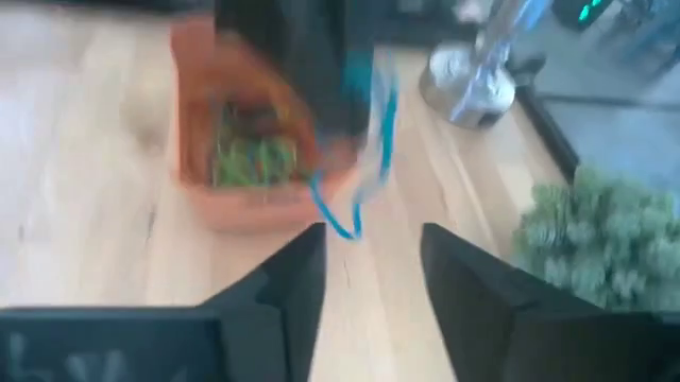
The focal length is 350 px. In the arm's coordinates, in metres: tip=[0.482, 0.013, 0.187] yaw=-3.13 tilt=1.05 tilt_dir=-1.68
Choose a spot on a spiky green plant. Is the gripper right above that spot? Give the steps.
Spiky green plant: pixel (598, 231)
Where the gripper would land: (299, 374)
Error right in the picture ≈ 0.193 m
Error up in the picture ≈ 0.079 m
Picture right, in the arm's axes = (cos(yaw), sin(yaw)) = (cos(-3.13), sin(-3.13)) = (-1.000, -0.012)
Picture up, in the arm's axes = (-sin(yaw), cos(yaw)) = (0.012, -1.000)
Move = error right * picture right + error up * picture up = 0.193 * (-1.000, -0.012) + 0.079 * (0.012, -1.000) = (-0.192, -0.081) m
Goal = tip + move = (0.482, 0.013) + (-0.192, -0.081) = (0.290, -0.068) m
Length of the move = sqrt((-0.192)^2 + (-0.081)^2) = 0.208 m
Lined up (within 0.02 m)? 0.208 >= 0.02, so no
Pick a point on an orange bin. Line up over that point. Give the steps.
Orange bin: pixel (223, 69)
Where the gripper would land: (299, 374)
Error right in the picture ≈ -0.110 m
Error up in the picture ≈ 0.278 m
Picture right, in the arm's axes = (cos(yaw), sin(yaw)) = (cos(-3.13), sin(-3.13)) = (-1.000, -0.012)
Picture up, in the arm's axes = (-sin(yaw), cos(yaw)) = (0.012, -1.000)
Move = error right * picture right + error up * picture up = -0.110 * (-1.000, -0.012) + 0.278 * (0.012, -1.000) = (0.113, -0.277) m
Goal = tip + move = (0.482, 0.013) + (0.113, -0.277) = (0.595, -0.264) m
Length of the move = sqrt(0.113^2 + (-0.277)^2) = 0.299 m
Lined up already (within 0.02 m)? 0.299 >= 0.02, so no
